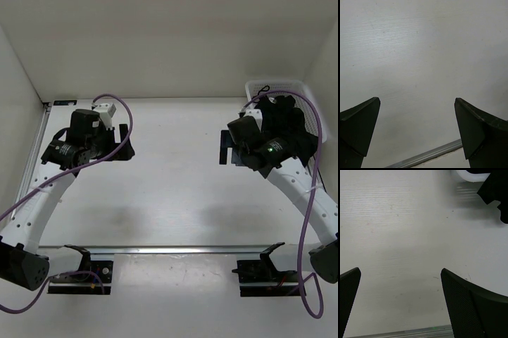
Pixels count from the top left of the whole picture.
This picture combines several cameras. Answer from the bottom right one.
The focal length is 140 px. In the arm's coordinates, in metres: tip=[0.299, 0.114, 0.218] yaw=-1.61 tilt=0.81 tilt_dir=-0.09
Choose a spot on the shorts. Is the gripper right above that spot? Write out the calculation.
Shorts: at (503, 191)
Where the gripper would land: (399, 256)
Gap right in the image ~ 0.196 m
Gap up in the image ~ 0.131 m
Image right, in the arm's axes = (cos(yaw), sin(yaw)) = (cos(-1.61), sin(-1.61)) = (-0.039, -0.999)
Image up, in the arm's axes = (-sin(yaw), cos(yaw)) = (0.999, -0.039)
Move = gap right * image right + gap up * image up = 0.196 * (-0.039, -0.999) + 0.131 * (0.999, -0.039) = (0.123, -0.201) m
New position = tip + move = (0.299, 0.114) + (0.123, -0.201) = (0.422, -0.087) m
Distance to move = sqrt(0.123**2 + (-0.201)**2) = 0.236 m
Lined up (within 0.02 m)? 0.236 >= 0.02, so no
